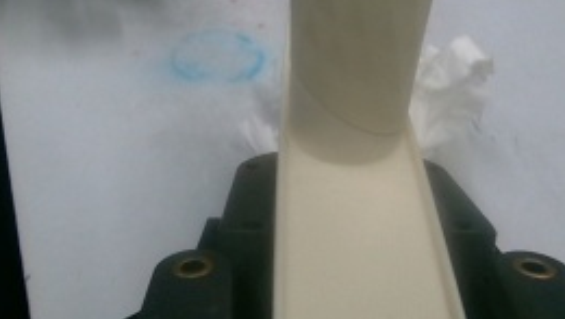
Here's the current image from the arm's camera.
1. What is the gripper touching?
Possibly a cream-colored cylinder; contact is unclear
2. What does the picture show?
It shows a close view of a cream-colored gripper part flanked by black pieces, with a cream cylinder in front of it over a whitish surface marked with a blue ring.
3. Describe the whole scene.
A cream-colored flat piece with raised edges extends up from the bottom of the view, with a cream cylindrical object at its far end. Black parts with brass-colored round inserts sit on both sides. The surface below is whitish, with a faint blue ring mark on the left and crumpled white material beside the cylinder.
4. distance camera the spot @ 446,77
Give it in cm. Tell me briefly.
Close to 18.5 cm.
